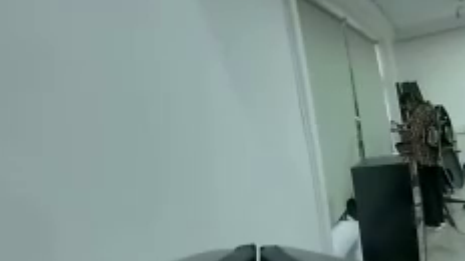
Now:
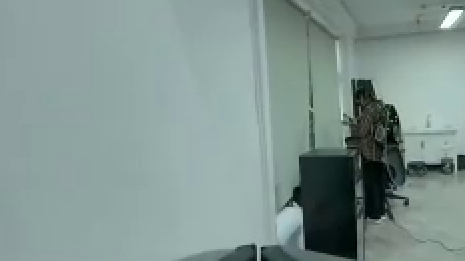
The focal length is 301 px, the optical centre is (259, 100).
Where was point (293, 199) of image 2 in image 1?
[348, 213]
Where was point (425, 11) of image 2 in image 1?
[464, 3]
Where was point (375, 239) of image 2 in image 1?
[437, 248]
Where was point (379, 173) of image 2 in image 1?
[436, 178]
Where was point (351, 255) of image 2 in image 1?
out of view
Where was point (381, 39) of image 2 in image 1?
[422, 37]
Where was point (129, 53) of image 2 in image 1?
[169, 78]
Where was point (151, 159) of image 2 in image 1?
[200, 185]
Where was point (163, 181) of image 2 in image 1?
[214, 206]
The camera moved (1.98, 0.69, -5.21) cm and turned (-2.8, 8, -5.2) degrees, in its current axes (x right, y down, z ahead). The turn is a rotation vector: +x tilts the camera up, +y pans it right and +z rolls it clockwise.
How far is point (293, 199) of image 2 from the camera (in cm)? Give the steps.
Match in image 1: (348, 213)
Lens distortion: too large to triangulate
Depth by eye: about 301.3 cm
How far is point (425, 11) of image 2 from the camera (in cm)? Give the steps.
Match in image 1: (464, 3)
Lens distortion: too large to triangulate
Depth by eye: about 457.0 cm
